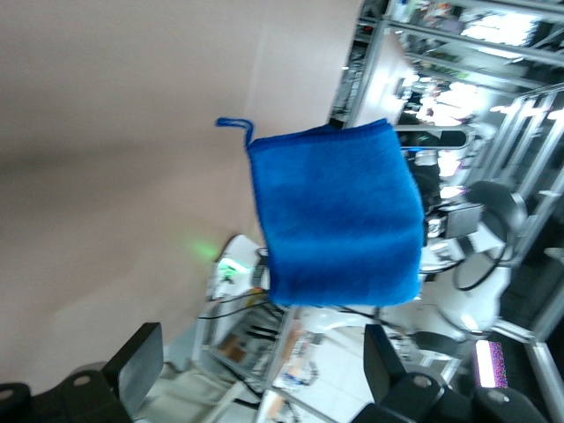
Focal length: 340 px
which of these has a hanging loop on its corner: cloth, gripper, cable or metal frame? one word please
cloth
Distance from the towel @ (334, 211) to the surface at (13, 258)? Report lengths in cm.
47.6 centimetres
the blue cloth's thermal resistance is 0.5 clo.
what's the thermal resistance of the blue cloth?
the blue cloth's thermal resistance is 0.5 clo.
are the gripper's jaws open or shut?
open, spread apart
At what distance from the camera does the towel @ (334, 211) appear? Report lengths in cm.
21.4 centimetres
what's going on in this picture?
a blue cloth with a small loop at one corner is in front of a robot's gripper, with a pale surface on one side and a cluttered workspace with metal frames behind it.
